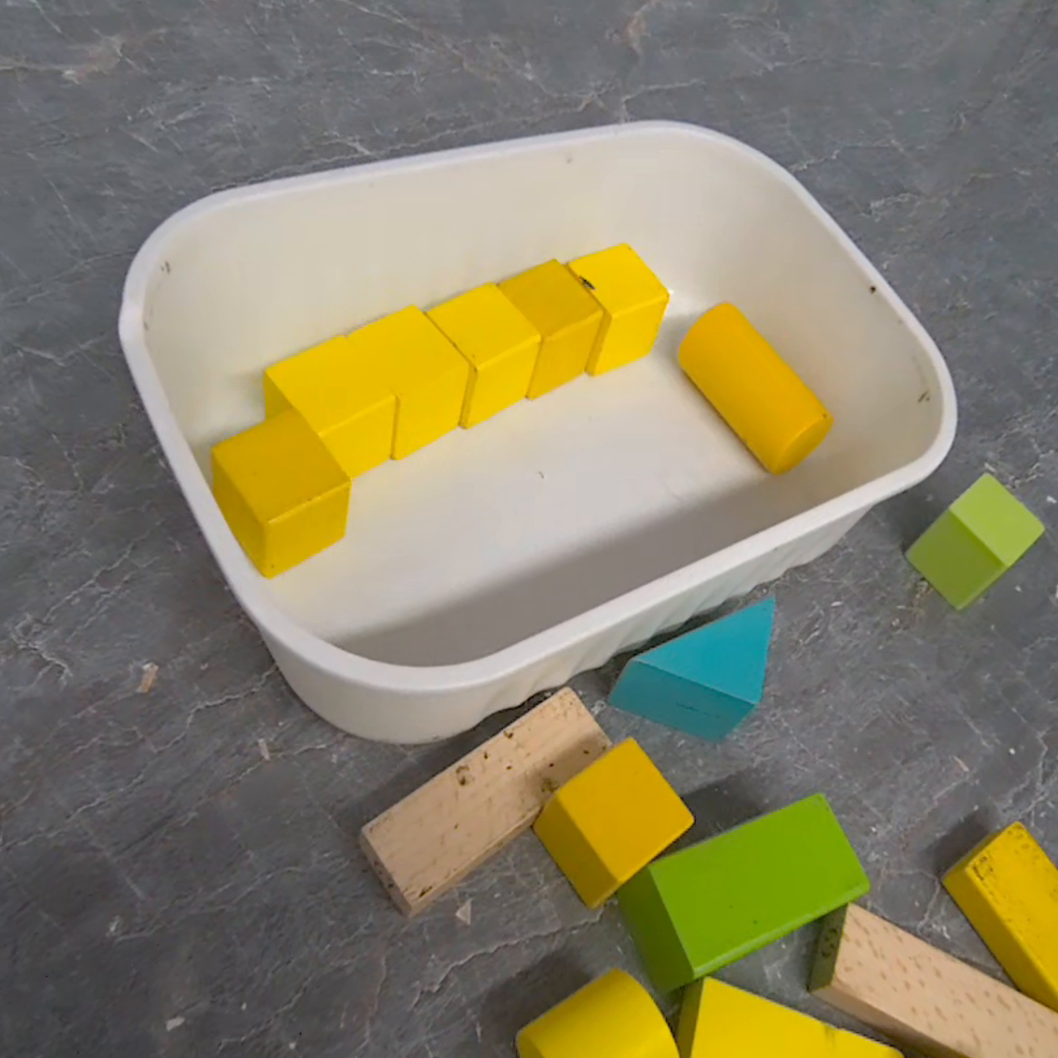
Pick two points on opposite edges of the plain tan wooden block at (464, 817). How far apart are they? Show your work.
True span: about 7.5 cm
Edge pixels: (380, 876), (597, 725)
Span in the image = sqrt((597 - 380)^2 + (876 - 725)^2) = 264 px
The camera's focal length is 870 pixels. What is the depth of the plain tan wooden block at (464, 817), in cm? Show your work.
Depth = focal length * true span / span in the image = 870 * 7.5 / 264 = 24.7 cm
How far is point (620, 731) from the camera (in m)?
0.28
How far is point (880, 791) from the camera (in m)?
0.29
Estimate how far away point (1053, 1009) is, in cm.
26.2
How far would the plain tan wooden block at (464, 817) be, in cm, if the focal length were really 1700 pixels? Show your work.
Depth = focal length * true span / span in the image = 1700 * 7.5 / 264 = 48.3 cm
